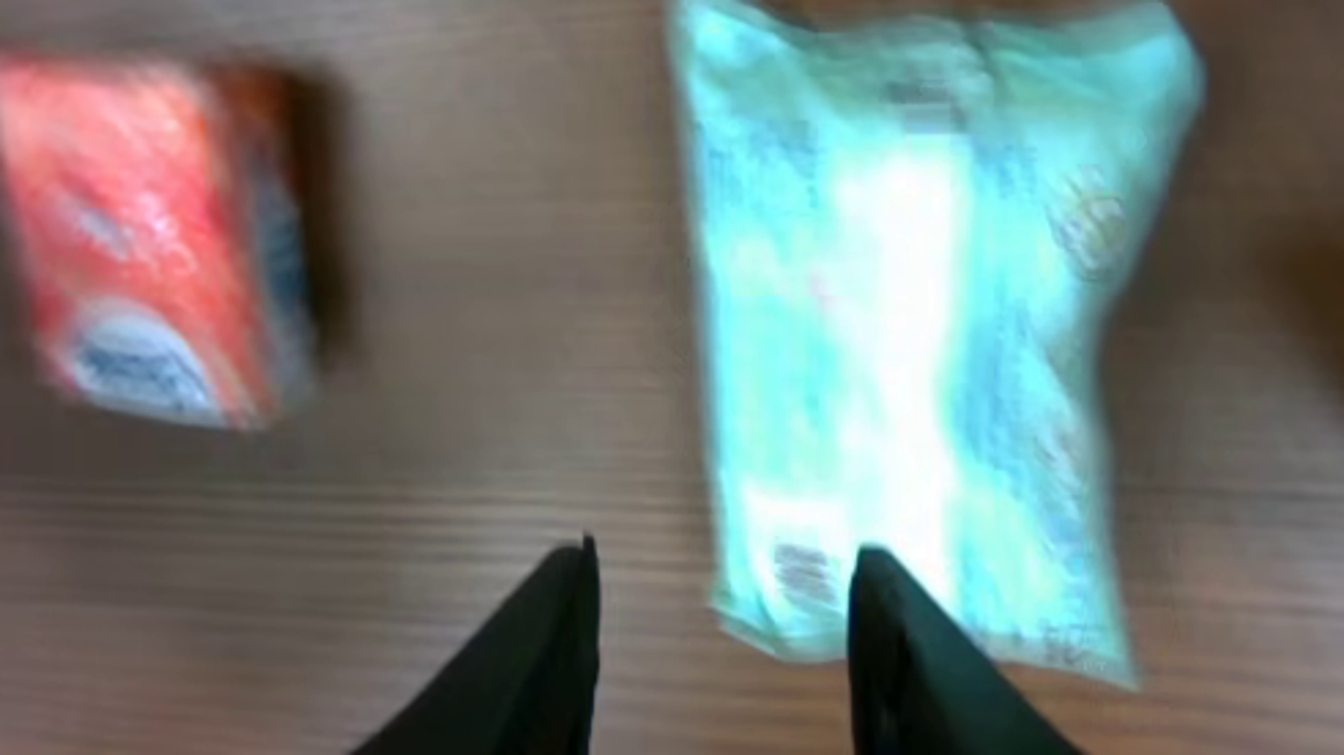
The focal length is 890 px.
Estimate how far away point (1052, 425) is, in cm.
14.1
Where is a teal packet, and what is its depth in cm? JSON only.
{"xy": [929, 162], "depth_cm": 13.4}
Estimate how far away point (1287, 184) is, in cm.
15.4
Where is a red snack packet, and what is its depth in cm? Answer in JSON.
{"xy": [138, 143], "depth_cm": 17.0}
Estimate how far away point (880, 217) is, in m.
0.139
